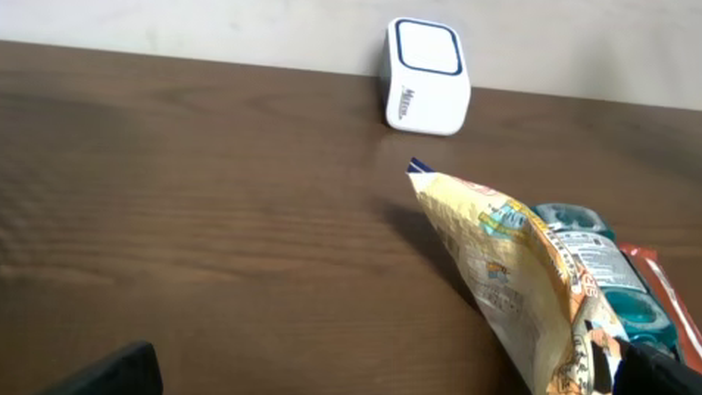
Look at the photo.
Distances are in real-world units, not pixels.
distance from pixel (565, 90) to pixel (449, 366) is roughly 550 millimetres
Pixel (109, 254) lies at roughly 316 millimetres from the camera.
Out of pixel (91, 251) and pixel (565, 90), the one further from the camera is pixel (565, 90).
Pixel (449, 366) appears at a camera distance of 286 millimetres.
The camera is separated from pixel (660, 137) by 641 millimetres.
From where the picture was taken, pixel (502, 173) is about 484 millimetres away.
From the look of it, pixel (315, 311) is 304 millimetres from the camera.
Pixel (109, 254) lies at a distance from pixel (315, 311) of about 137 millimetres.
